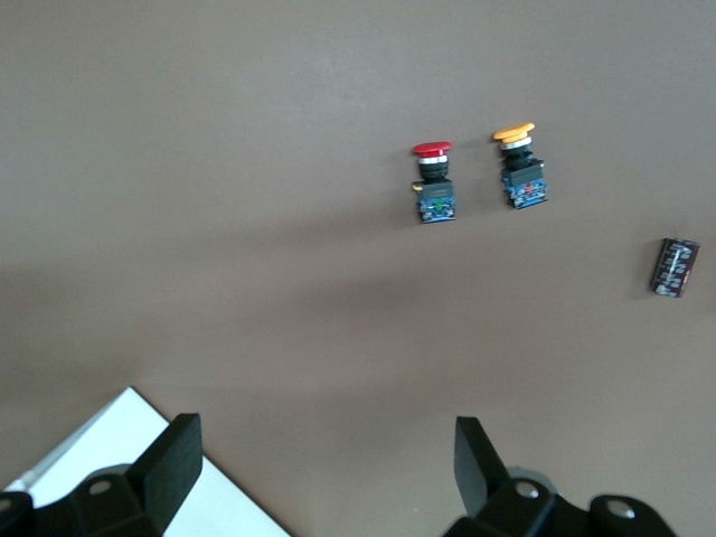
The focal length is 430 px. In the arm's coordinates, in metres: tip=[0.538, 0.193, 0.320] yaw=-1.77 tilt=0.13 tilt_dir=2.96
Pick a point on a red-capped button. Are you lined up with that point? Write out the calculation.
Red-capped button: at (436, 148)
Where the gripper would land: (347, 253)
Offset right in the image ≈ 0.091 m
Offset up in the image ≈ 0.110 m
Image right, in the arm's axes = (cos(yaw), sin(yaw)) = (cos(-1.77), sin(-1.77)) = (-0.198, -0.980)
Image up, in the arm's axes = (-sin(yaw), cos(yaw)) = (0.980, -0.198)
Move = offset right · image right + offset up · image up = 0.091 · (-0.198, -0.980) + 0.110 · (0.980, -0.198) = (0.090, -0.111) m
New position = tip + move = (0.538, 0.193) + (0.090, -0.111) = (0.628, 0.082) m
Distance to move = √(0.090² + (-0.111)²) = 0.143 m
Lined up (within 0.02 m)? 0.143 ≥ 0.02, so no
